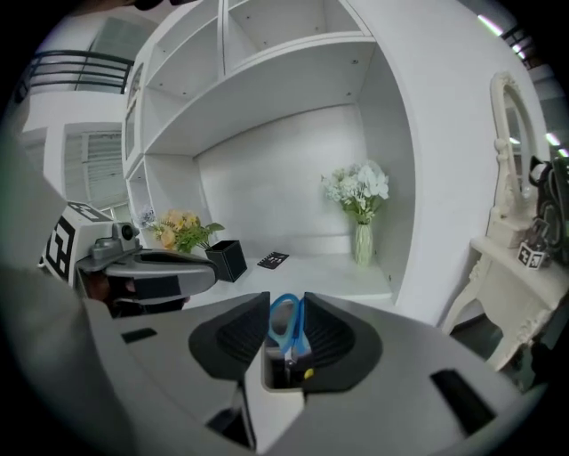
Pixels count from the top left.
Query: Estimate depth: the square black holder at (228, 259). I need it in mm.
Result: Estimated at 405 millimeters.
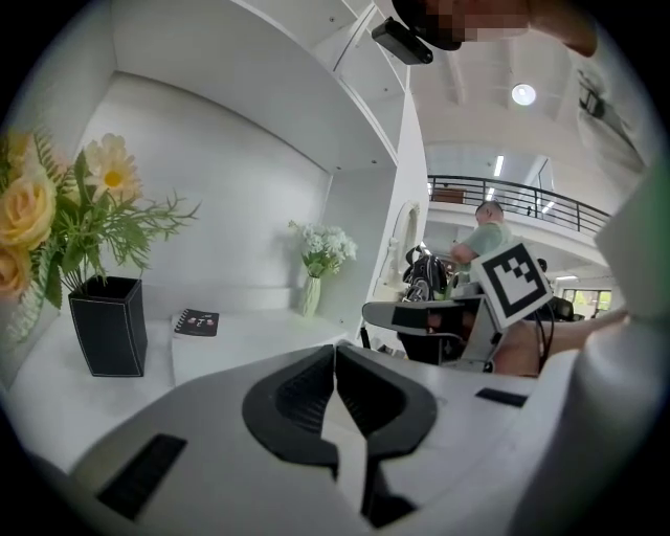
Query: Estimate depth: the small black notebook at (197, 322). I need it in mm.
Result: Estimated at 258 millimeters.
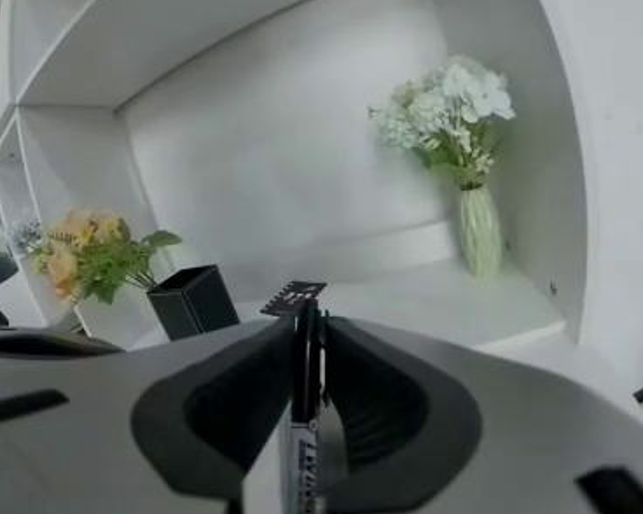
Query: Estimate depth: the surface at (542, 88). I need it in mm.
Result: Estimated at 152 millimeters.
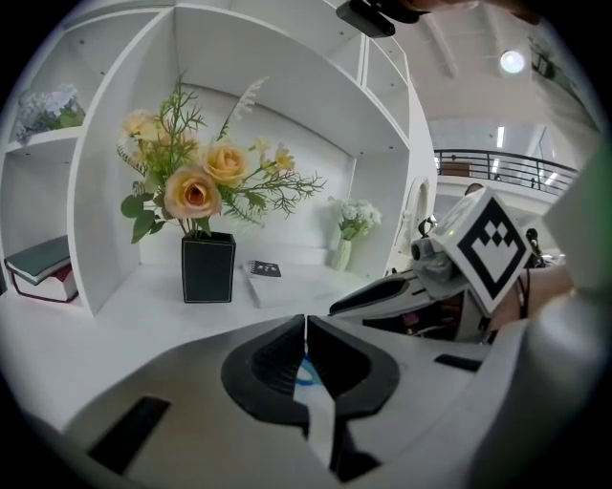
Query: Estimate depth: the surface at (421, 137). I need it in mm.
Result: Estimated at 1012 millimeters.
